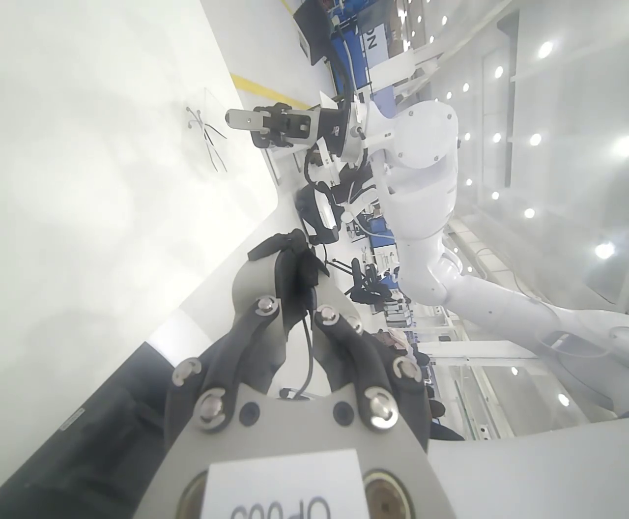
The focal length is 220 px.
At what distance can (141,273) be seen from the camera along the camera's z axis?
238 mm

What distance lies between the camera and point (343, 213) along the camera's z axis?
2594mm

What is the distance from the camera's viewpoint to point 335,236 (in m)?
2.469

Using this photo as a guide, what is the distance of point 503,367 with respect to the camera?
452.2 cm

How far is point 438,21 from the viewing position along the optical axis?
4758mm

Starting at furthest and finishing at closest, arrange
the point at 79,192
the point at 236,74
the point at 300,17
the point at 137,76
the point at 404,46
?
the point at 404,46 > the point at 236,74 > the point at 137,76 > the point at 300,17 > the point at 79,192

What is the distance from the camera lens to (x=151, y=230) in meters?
0.257

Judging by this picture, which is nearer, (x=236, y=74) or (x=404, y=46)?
(x=236, y=74)

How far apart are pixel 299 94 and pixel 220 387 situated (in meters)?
3.884

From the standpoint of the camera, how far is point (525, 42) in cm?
383.2

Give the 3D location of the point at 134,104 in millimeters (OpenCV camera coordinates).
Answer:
(-203, -184, 264)

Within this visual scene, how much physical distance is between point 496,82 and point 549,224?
10.056 ft

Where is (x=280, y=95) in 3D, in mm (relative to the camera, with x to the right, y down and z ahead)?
(-250, -1872, 2531)

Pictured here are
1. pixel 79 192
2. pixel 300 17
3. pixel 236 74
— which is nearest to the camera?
pixel 79 192

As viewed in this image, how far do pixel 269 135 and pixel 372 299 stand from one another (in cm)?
325.0

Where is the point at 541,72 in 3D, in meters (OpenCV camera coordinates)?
(4.021, -3.114, 3.680)

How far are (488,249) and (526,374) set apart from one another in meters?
2.666

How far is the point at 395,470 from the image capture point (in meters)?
0.051

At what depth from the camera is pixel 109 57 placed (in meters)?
0.247

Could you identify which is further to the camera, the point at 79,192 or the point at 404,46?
the point at 404,46

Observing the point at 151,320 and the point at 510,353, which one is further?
the point at 510,353

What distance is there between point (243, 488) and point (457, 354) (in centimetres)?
571.9

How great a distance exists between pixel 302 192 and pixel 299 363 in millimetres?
1704
